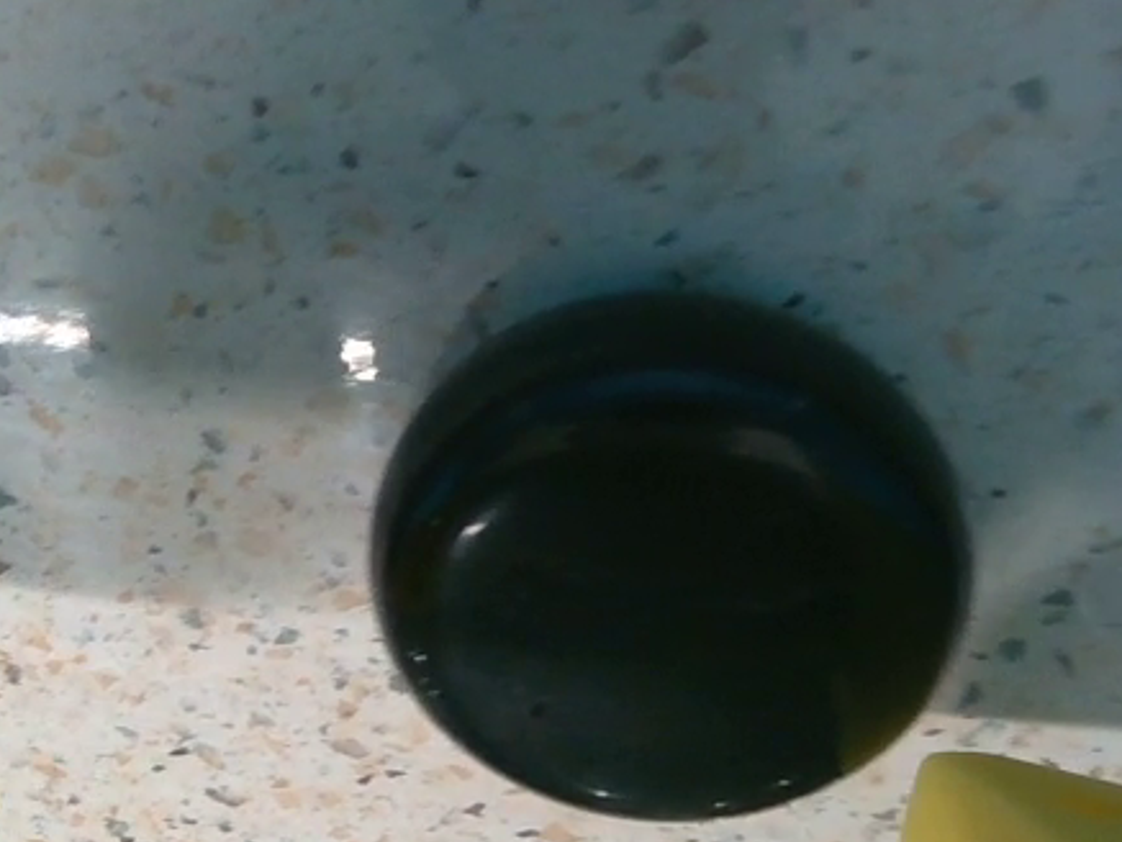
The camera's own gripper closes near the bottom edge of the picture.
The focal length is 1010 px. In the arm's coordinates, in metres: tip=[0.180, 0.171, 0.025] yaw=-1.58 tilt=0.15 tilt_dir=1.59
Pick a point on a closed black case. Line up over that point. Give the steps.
Closed black case: pixel (673, 553)
Spot straight below the gripper: (447, 778)
Error right in the image ≈ 0.019 m
Error up in the image ≈ 0.028 m
Image right, in the arm's axes = (cos(yaw), sin(yaw)) = (cos(-1.58), sin(-1.58)) = (-0.009, -1.000)
Image up, in the arm's axes = (-sin(yaw), cos(yaw)) = (1.000, -0.009)
Move = error right · image right + error up · image up = 0.019 · (-0.009, -1.000) + 0.028 · (1.000, -0.009) = (0.028, -0.019) m
Goal = tip + move = (0.180, 0.171) + (0.028, -0.019) = (0.208, 0.152) m
Distance to move = √(0.028² + (-0.019)²) = 0.034 m
Lined up to begin with (within 0.02 m)? 0.034 ≥ 0.02, so no
